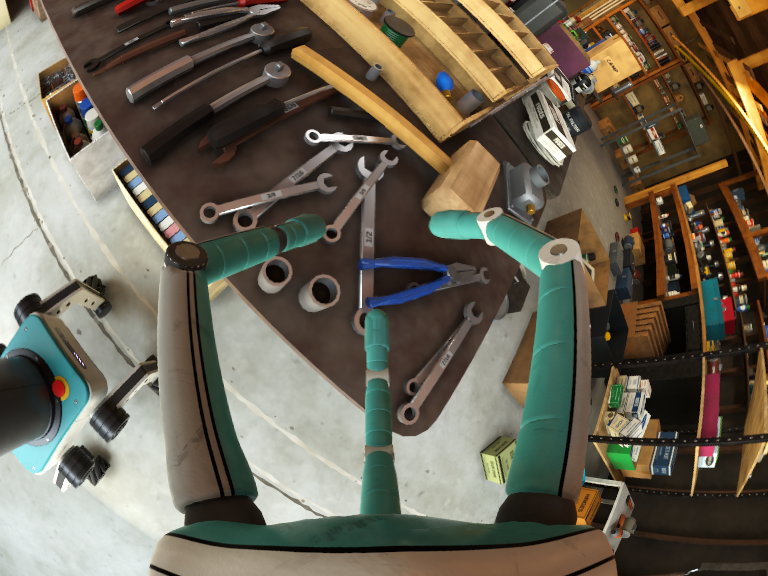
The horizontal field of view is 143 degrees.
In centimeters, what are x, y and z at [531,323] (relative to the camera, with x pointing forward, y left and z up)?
(159.6, -83.3, -20.1)

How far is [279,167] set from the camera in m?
0.308

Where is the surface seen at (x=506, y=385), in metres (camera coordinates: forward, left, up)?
(1.415, -0.617, -0.491)

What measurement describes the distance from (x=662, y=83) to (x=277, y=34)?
6.816 m

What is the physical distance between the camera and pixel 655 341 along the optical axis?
6.301ft

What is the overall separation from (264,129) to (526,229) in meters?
0.315

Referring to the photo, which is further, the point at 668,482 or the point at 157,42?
the point at 668,482

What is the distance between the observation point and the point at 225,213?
26.1 cm

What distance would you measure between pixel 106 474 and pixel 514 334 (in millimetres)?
1886

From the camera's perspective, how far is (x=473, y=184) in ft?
1.203

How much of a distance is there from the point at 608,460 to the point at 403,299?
1.982m

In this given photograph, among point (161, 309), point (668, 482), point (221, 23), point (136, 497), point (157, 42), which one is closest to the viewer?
point (161, 309)

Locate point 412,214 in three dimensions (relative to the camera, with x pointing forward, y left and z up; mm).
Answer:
(386, -37, 94)

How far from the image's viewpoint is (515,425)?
4.698ft

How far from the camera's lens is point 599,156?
3371 millimetres

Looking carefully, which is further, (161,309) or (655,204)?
(655,204)

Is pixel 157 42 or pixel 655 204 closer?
pixel 157 42

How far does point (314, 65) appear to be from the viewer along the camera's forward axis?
0.327 m

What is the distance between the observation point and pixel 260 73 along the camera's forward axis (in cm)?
31.3

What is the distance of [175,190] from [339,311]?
212mm

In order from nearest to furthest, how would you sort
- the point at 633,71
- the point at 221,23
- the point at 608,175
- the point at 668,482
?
the point at 221,23
the point at 633,71
the point at 668,482
the point at 608,175

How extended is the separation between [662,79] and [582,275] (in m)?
6.950

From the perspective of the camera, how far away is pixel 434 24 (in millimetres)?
390
